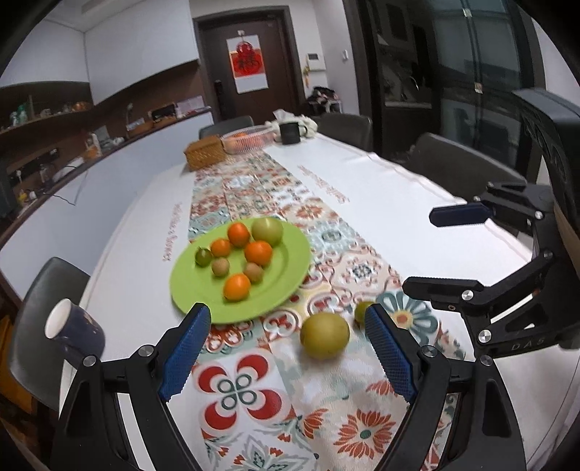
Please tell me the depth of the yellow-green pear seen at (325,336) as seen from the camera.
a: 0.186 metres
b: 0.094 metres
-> a
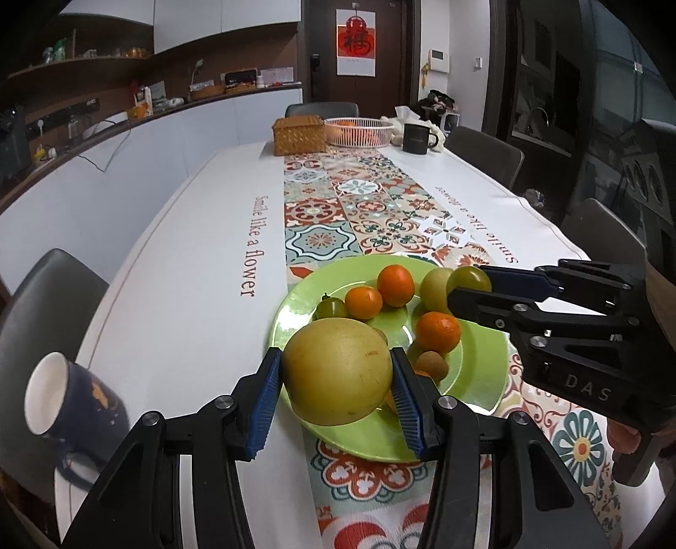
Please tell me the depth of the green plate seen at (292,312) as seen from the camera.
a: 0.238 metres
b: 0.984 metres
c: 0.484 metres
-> a
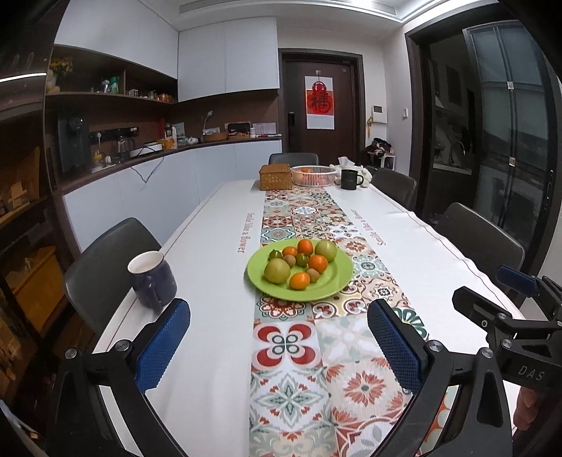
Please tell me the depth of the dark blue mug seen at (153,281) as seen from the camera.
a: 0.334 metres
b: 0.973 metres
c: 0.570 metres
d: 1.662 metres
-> a
